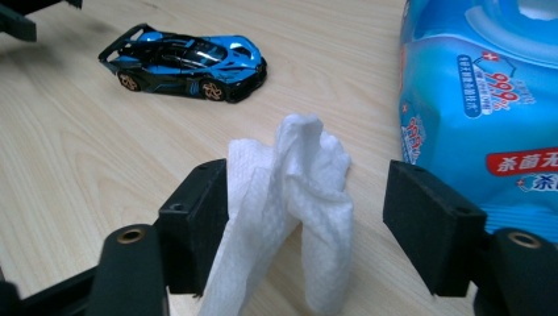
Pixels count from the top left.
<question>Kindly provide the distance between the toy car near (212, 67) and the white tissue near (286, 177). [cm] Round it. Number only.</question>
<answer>16</answer>
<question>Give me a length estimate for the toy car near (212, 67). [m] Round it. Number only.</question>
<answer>0.15</answer>
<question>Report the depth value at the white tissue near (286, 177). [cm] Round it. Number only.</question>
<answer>11</answer>
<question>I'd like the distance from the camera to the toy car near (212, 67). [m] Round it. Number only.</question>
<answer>0.24</answer>
